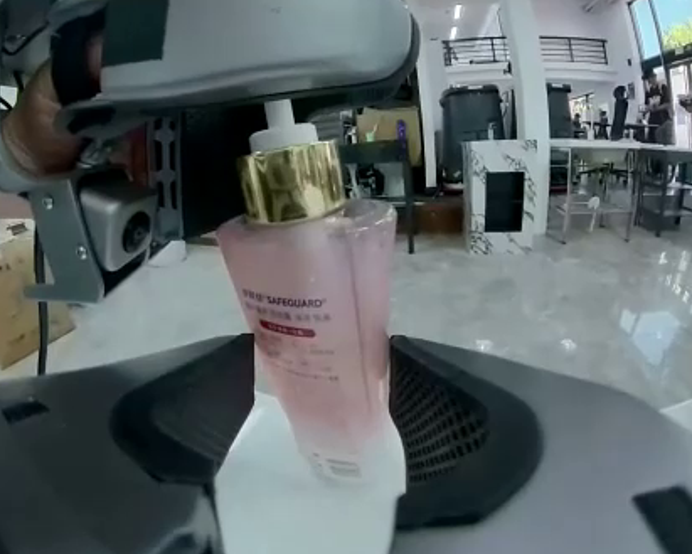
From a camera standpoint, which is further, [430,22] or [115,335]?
[430,22]

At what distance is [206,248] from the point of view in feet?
8.260

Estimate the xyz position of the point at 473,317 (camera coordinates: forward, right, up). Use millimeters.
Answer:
(1252, 640, -220)

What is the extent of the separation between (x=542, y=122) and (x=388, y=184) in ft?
4.813

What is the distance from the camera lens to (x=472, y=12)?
4.087 m

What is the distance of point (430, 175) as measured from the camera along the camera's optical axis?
2.199 m

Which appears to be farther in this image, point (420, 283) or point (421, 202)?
point (421, 202)

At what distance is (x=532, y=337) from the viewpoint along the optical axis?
1.055 metres

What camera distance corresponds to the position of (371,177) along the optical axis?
237.1 centimetres

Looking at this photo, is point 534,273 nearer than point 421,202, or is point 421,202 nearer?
point 534,273

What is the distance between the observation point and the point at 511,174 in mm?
1465

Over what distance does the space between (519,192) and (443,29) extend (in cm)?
655.6

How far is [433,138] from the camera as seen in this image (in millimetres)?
2048

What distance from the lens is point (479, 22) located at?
4.269 metres

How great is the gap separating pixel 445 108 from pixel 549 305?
1.904m

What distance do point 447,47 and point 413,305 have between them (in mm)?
7919

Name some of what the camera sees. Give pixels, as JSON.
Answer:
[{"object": "pink bottle", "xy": [308, 314]}]

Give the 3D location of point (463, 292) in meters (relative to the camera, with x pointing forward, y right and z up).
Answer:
(1.444, 0.679, -0.105)
